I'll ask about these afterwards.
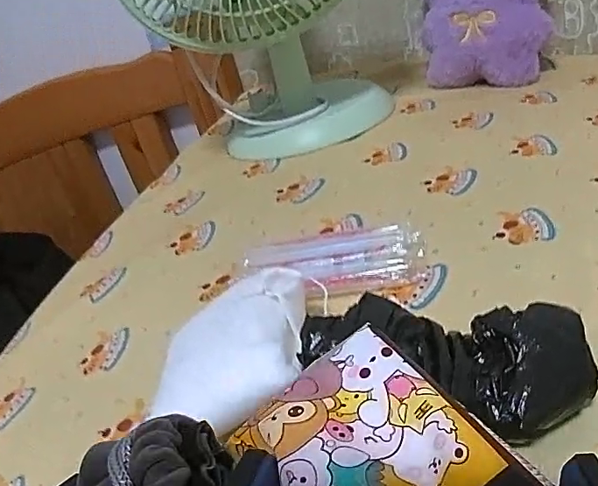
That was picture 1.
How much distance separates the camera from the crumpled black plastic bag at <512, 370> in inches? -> 6.6 in.
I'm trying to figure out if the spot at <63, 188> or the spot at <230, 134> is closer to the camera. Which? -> The spot at <230, 134>.
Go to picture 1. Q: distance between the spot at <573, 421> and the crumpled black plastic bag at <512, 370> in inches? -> 1.6 in.
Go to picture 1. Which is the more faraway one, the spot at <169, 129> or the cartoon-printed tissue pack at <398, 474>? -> The spot at <169, 129>.
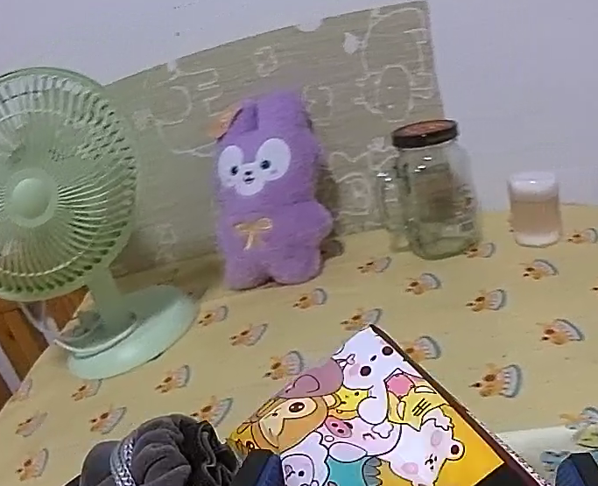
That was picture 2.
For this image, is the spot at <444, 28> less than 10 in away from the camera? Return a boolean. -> False
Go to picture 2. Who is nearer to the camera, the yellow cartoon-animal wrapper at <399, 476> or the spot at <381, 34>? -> The yellow cartoon-animal wrapper at <399, 476>.
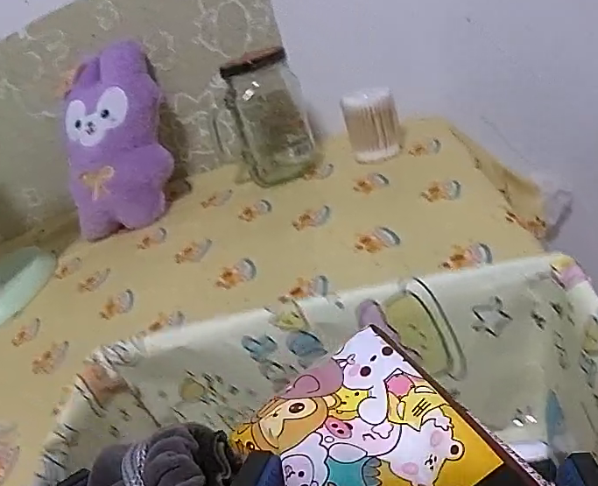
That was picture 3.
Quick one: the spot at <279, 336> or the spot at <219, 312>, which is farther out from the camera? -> The spot at <219, 312>.
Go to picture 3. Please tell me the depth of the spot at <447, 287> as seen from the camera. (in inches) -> 7.2 in.
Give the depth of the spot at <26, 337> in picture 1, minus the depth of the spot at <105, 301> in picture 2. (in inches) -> -8.9 in.
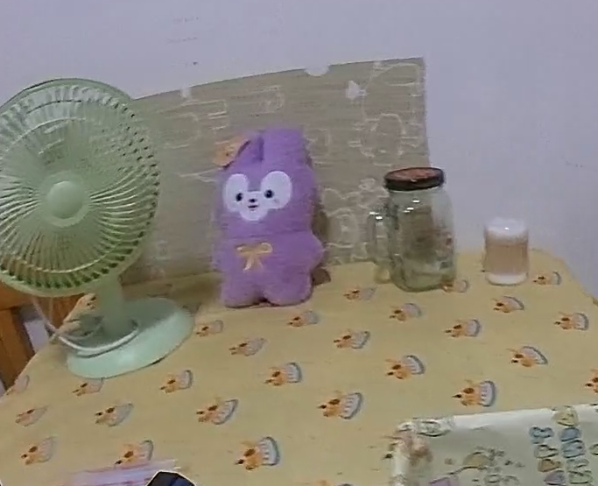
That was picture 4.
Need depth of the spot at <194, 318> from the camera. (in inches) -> 27.1 in.
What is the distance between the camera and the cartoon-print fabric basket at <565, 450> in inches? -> 9.7 in.
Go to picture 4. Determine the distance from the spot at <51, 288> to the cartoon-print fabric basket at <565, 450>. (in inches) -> 19.3 in.
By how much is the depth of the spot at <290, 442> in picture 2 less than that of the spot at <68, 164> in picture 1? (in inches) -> 30.2 in.
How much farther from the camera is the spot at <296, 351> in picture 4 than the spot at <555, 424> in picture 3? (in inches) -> 14.8 in.
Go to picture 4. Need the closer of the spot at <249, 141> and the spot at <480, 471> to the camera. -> The spot at <480, 471>.
